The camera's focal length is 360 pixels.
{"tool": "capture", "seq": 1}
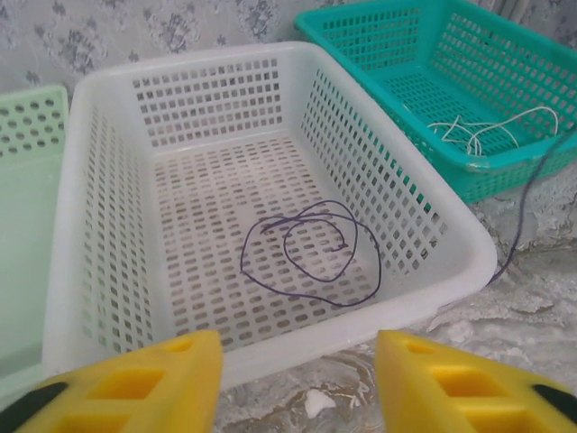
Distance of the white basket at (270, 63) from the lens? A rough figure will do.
41 cm from the camera.

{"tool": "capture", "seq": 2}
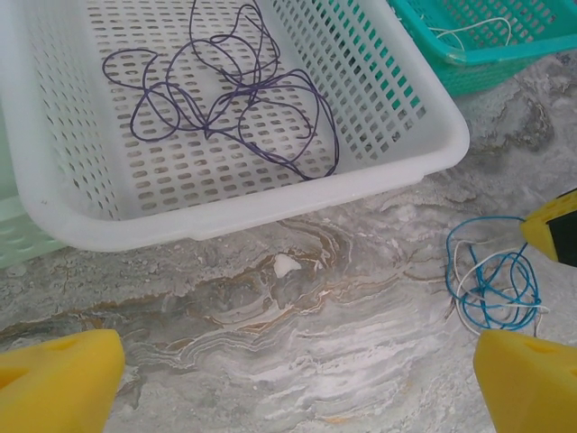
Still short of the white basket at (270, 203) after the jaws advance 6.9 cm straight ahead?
yes

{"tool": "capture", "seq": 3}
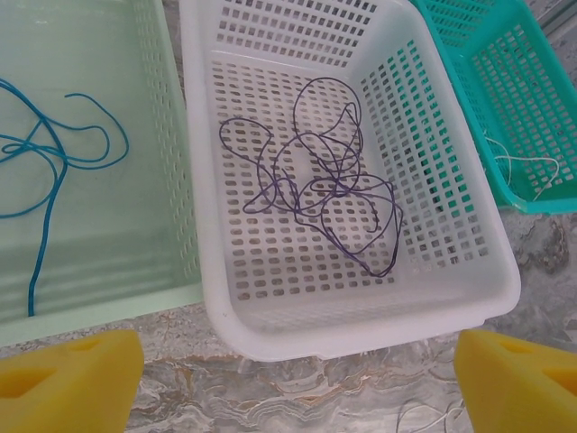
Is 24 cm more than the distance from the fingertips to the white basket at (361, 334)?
yes

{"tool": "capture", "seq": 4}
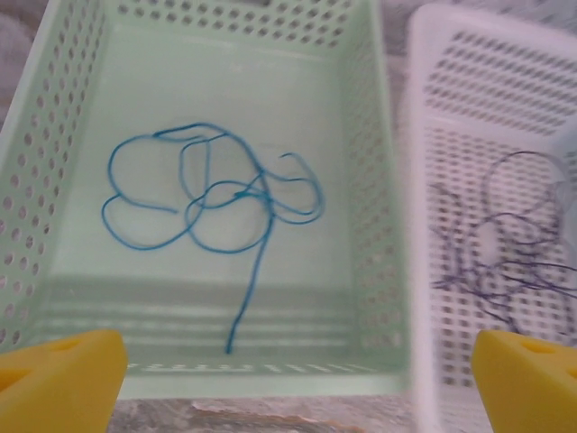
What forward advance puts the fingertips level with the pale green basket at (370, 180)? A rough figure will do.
20 cm ahead.

